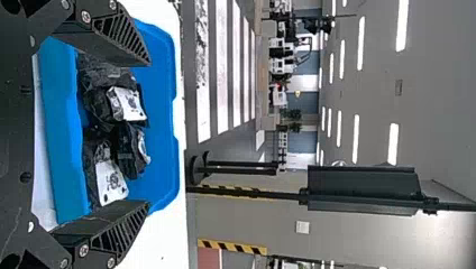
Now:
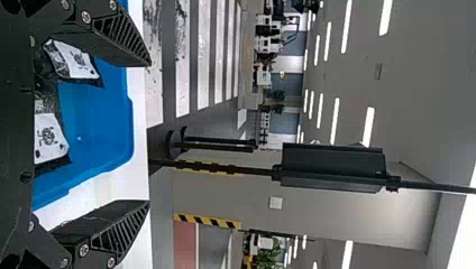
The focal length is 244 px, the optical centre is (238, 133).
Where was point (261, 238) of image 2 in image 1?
[285, 263]
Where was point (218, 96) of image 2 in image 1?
[236, 119]
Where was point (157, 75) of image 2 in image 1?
[180, 103]
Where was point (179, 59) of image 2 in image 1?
[199, 87]
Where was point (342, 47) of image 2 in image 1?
[358, 64]
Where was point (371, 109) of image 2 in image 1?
[394, 126]
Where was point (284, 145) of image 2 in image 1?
[309, 167]
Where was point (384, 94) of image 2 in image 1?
[407, 110]
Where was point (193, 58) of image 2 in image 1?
[212, 85]
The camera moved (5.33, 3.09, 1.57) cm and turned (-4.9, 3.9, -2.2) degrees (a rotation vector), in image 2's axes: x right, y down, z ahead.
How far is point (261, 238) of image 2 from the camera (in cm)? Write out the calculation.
Match in image 1: (285, 263)
Lens distortion: small
Corrected for the turn = (285, 263) rotated by (4.9, -3.9, 2.2) degrees = (262, 237)
Parallax in x = 262 - 261 = 1 px, too small to triangulate
Depth by eye ≈ 967.3 cm
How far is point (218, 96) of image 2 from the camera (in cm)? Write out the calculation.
Match in image 1: (236, 119)
Lens distortion: small
Corrected for the turn = (236, 119) rotated by (4.9, -3.9, 2.2) degrees = (220, 97)
Parallax in x = 220 - 218 = 2 px, too small to triangulate
Depth by eye ≈ 453.0 cm
